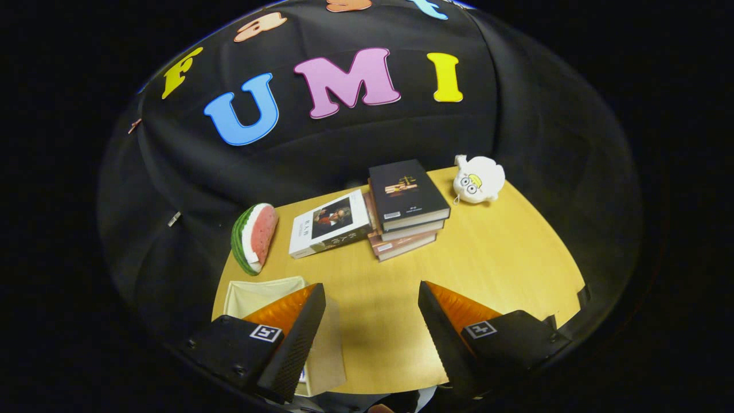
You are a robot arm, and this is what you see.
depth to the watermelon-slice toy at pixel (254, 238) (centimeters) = 48.9
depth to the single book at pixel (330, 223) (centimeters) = 51.4
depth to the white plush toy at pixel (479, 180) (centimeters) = 49.4
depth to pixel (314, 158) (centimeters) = 71.5
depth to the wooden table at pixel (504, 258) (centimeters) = 37.5
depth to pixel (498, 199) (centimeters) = 53.3
